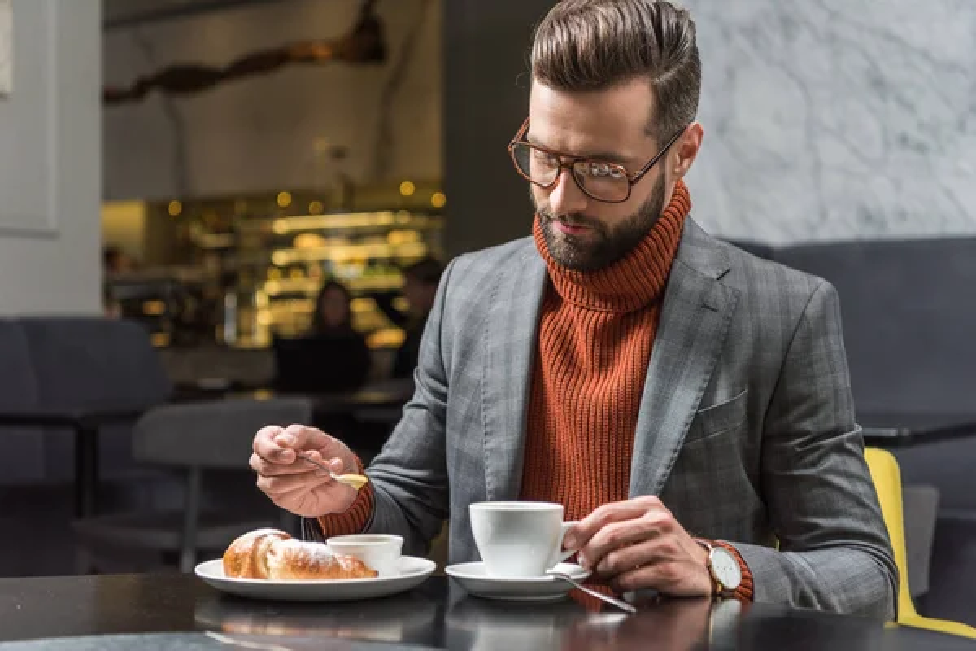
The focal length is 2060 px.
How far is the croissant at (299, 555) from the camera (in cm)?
176.6
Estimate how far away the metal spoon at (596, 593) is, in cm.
171.4
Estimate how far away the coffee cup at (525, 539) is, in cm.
174.1
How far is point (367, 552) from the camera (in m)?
1.791
